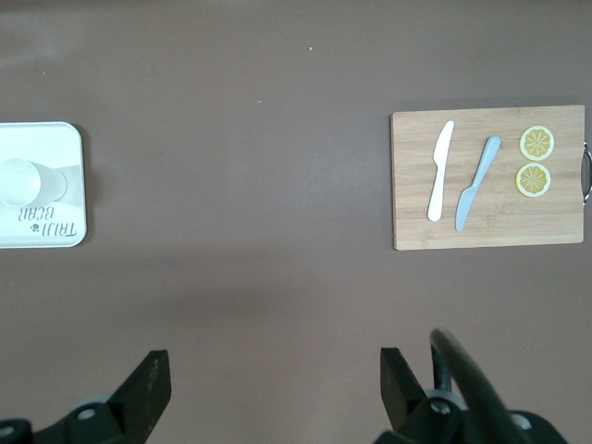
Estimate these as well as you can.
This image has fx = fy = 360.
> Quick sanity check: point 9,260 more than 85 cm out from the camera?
No.
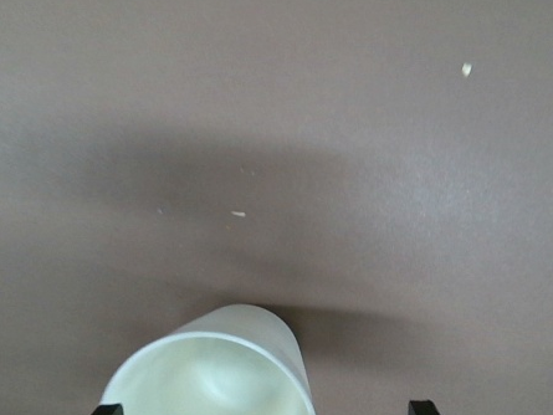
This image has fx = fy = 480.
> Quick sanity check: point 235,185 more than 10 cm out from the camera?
Yes.
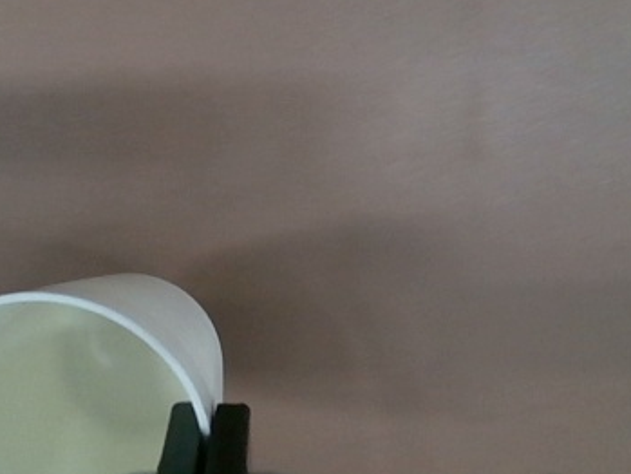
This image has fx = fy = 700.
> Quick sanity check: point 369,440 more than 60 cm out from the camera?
No.
